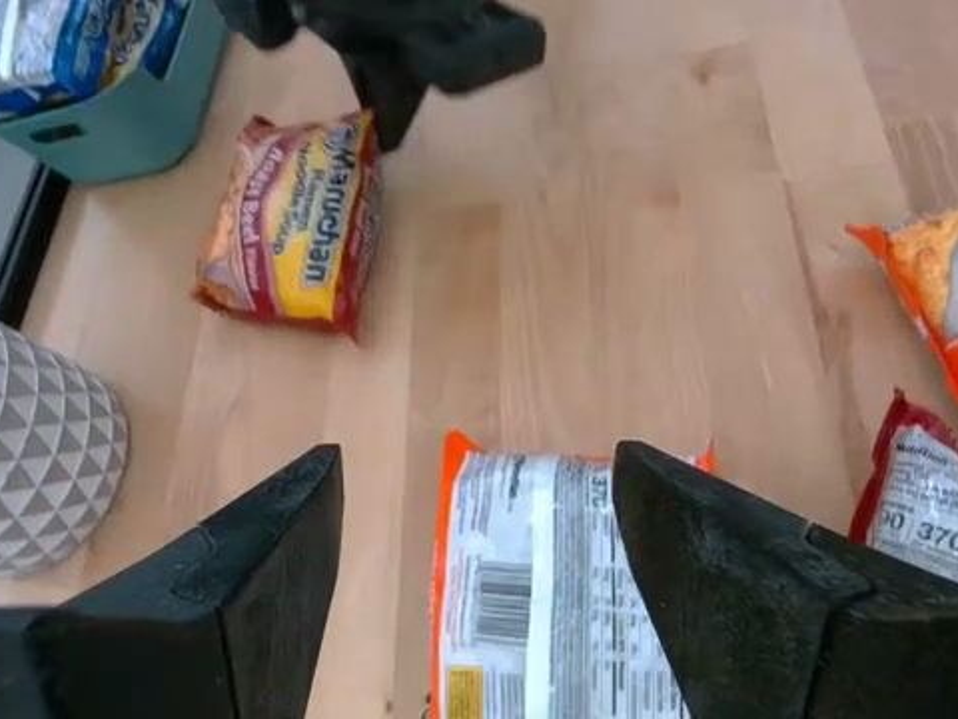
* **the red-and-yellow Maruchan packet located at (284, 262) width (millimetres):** 88
